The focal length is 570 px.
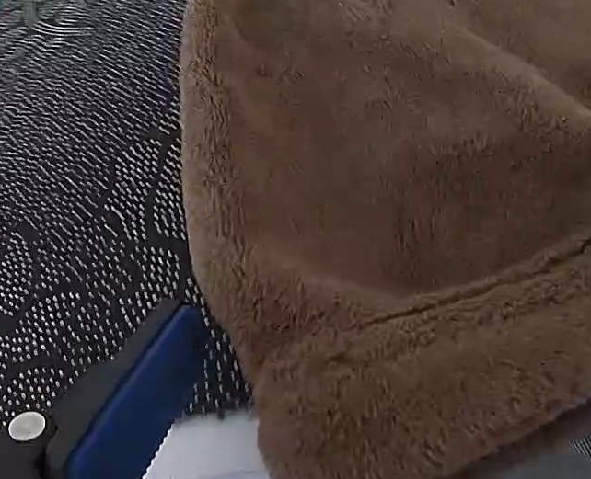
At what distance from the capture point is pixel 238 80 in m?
0.160

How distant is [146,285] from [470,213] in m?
0.091

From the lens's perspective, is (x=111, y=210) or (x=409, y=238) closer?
(x=409, y=238)

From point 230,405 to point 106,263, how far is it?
0.061 m

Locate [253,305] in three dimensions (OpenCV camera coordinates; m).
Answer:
(-0.009, 0.014, 0.122)

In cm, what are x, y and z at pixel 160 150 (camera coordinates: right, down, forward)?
(-4.6, -2.8, 18.5)

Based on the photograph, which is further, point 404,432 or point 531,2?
point 531,2

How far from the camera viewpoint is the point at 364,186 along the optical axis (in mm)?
137

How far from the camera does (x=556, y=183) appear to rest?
122mm

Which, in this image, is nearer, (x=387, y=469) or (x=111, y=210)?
(x=387, y=469)

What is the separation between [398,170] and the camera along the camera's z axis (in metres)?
0.136

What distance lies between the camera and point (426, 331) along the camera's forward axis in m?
0.110

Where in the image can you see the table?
(193, 459)

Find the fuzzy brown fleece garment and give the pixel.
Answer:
(544, 82)

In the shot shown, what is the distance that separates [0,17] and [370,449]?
30.5 cm

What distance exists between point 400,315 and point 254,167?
5.5 centimetres

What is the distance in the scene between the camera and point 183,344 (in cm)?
11.1

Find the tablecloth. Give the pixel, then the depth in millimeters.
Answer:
(36, 174), 194 millimeters

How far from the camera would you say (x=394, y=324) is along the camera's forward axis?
114 millimetres

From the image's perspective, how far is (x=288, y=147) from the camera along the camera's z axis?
0.147 meters
